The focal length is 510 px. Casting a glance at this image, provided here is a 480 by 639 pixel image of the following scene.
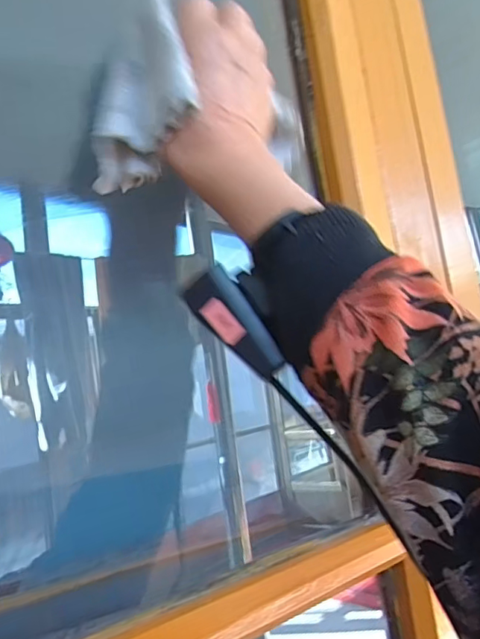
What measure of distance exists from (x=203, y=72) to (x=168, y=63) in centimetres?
2.1

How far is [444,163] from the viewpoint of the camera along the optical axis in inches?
19.48

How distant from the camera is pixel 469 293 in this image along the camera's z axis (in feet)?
1.66

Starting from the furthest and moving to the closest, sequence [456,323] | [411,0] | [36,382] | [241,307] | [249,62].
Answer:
[36,382] > [411,0] > [249,62] > [241,307] > [456,323]

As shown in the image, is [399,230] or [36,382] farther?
[36,382]

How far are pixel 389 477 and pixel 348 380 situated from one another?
0.04 metres

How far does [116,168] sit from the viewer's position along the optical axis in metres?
0.31

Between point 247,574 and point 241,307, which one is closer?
point 241,307

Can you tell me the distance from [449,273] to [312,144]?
17.7cm

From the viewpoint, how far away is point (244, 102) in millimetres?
310

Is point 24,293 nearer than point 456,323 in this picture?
No

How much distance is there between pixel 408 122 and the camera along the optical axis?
49.2 centimetres

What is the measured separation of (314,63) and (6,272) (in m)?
1.66

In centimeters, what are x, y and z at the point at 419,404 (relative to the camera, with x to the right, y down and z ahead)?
(6.9, 3.3, 19.8)

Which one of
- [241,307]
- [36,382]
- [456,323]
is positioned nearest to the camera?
[456,323]

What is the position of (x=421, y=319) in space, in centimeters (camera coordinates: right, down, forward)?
(7.6, 0.0, 21.5)

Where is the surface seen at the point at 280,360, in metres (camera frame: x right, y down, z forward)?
(0.021, 0.021, 0.267)

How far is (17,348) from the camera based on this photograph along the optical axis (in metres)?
1.71

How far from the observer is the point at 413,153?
48.8 centimetres

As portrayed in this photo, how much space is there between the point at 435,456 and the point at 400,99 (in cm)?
40.6

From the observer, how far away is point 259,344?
272mm

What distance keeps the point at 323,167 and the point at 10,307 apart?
1.67 meters

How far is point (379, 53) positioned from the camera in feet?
1.63
